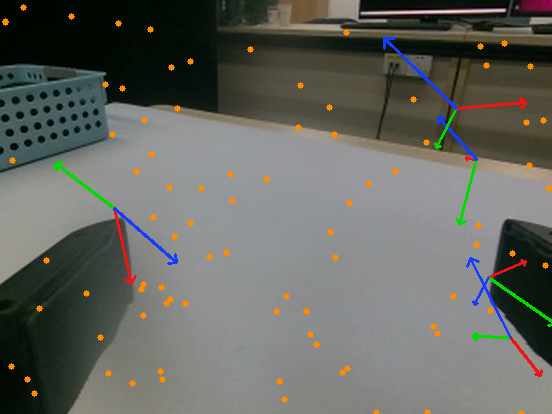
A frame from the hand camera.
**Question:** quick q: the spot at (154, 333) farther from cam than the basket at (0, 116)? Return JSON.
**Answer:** {"answer": false}

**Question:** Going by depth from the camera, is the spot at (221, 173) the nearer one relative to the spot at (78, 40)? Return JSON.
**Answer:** {"answer": true}

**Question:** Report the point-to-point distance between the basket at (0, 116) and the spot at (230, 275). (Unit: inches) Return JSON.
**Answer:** {"answer_in": 12.5}

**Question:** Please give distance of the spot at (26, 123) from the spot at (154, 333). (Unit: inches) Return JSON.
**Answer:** {"answer_in": 13.0}

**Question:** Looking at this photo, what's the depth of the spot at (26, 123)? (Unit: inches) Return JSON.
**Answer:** {"answer_in": 16.0}

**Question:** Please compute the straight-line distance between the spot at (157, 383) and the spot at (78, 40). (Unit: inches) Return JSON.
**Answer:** {"answer_in": 44.5}

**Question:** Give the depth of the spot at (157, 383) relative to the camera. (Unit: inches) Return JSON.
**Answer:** {"answer_in": 7.0}

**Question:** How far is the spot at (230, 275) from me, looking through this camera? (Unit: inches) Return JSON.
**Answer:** {"answer_in": 9.8}

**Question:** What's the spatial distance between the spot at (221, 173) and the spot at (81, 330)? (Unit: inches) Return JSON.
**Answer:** {"answer_in": 13.2}

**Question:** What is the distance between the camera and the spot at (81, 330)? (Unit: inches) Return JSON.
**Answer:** {"answer_in": 2.6}

